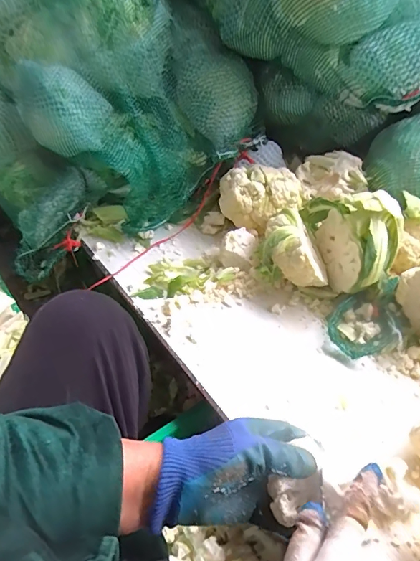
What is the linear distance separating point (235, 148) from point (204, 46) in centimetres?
21.6

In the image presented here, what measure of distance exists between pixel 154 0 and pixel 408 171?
1.907ft

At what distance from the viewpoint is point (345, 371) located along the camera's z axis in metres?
0.617

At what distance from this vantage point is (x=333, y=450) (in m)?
0.519

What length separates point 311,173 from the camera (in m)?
0.869

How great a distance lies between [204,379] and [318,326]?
20.5 centimetres

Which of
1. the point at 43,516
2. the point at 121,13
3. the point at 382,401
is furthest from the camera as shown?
the point at 121,13

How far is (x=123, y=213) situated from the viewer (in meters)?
0.871

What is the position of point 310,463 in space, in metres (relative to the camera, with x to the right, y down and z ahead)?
(0.088, 0.161, 0.368)

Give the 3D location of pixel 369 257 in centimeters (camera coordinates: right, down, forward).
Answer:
(23.7, -3.5, 62.2)

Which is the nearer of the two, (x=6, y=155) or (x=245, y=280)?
(x=245, y=280)

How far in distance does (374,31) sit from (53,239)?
0.690m

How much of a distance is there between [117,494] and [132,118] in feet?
2.296

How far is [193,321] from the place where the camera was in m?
0.679

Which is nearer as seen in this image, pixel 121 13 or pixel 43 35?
pixel 121 13

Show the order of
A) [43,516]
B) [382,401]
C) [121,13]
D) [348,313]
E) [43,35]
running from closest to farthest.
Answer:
[43,516] → [382,401] → [348,313] → [121,13] → [43,35]

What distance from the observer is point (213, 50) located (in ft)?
2.774

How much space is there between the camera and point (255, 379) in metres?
0.601

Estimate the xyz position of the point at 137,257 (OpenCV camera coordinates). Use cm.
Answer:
(-13.6, -4.3, 79.3)

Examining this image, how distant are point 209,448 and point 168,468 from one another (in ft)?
0.124

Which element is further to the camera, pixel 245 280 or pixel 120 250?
pixel 120 250

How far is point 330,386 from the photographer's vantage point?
59.5 cm

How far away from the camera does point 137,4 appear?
77.4cm
